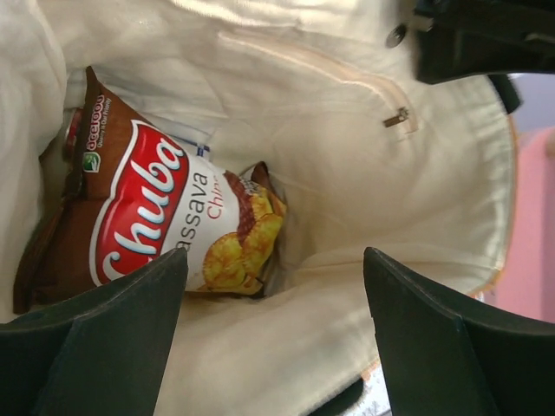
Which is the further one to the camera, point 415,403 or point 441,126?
point 441,126

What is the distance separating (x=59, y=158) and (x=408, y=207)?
267 millimetres

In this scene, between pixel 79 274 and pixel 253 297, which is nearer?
pixel 79 274

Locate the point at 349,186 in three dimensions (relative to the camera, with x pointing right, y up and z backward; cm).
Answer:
(6.7, 2.3, -31.7)

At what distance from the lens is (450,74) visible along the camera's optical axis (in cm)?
20.4

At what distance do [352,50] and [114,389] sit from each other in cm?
22.8

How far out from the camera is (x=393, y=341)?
110 millimetres

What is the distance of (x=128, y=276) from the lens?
0.106m

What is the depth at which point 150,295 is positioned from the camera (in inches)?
4.17

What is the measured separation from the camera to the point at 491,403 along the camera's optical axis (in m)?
0.064

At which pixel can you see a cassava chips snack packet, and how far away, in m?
(165, 225), 0.255 m

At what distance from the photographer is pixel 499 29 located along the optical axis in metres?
0.139

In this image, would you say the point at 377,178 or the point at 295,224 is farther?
the point at 295,224

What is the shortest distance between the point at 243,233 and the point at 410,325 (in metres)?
0.234

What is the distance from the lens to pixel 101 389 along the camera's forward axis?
77mm

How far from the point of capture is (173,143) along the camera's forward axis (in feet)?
0.897

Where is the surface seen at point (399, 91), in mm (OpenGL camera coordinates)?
(89, 88, -247)

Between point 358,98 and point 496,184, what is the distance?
0.116 m
